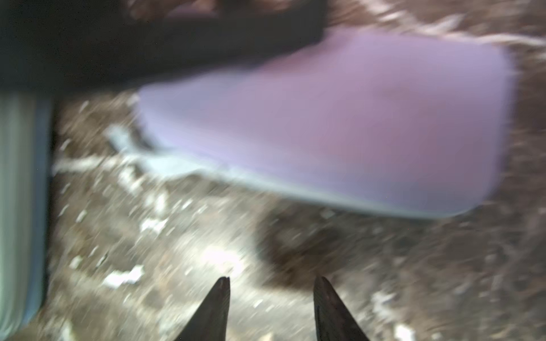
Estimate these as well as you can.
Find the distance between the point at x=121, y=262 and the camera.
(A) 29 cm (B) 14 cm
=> B
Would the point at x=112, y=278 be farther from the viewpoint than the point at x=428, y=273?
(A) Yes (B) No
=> A
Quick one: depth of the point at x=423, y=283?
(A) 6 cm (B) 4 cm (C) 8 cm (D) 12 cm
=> D
